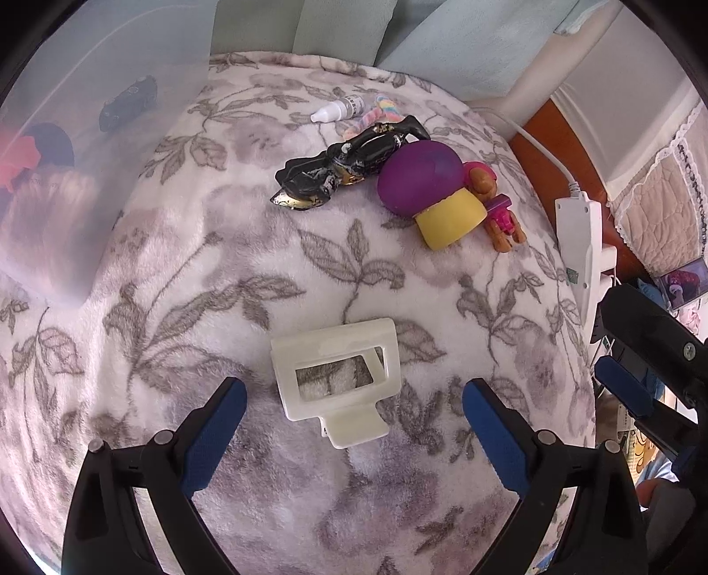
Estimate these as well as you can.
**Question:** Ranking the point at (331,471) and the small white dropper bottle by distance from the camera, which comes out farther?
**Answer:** small white dropper bottle

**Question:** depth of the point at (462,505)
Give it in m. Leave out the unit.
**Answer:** 0.116

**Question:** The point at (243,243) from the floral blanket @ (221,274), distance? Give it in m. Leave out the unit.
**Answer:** 0.021

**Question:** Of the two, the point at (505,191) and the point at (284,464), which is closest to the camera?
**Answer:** point at (284,464)

